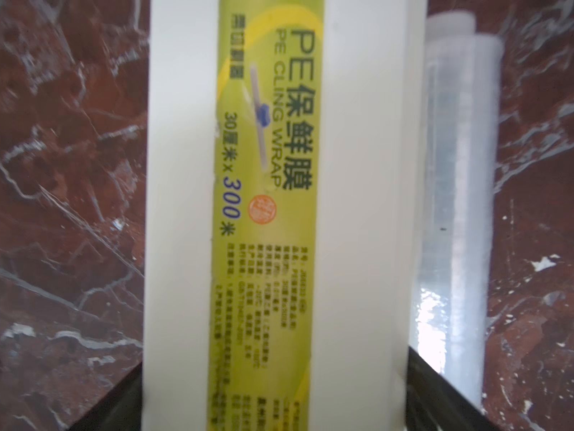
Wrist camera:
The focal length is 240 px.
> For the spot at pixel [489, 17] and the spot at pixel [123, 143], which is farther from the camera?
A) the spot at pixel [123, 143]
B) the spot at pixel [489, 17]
A) the spot at pixel [123, 143]
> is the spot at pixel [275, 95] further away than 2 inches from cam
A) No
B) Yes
B) Yes
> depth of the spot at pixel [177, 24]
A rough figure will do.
3 inches
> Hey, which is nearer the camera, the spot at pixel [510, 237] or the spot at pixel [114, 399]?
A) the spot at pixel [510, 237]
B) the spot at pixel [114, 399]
B) the spot at pixel [114, 399]
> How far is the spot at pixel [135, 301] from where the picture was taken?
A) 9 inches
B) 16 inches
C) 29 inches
A) 9 inches
